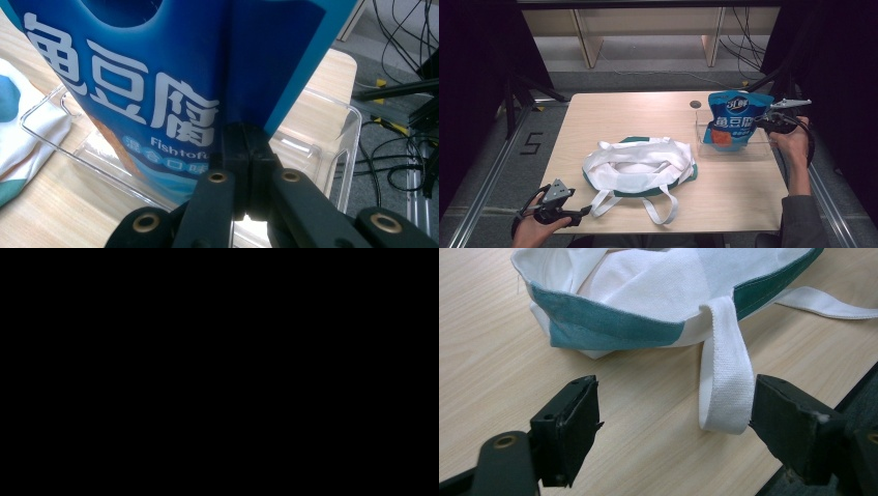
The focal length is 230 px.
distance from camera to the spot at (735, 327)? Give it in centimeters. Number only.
12.8

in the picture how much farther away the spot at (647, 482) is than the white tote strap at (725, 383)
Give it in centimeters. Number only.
3.7

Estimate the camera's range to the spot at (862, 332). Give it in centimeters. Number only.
20.7

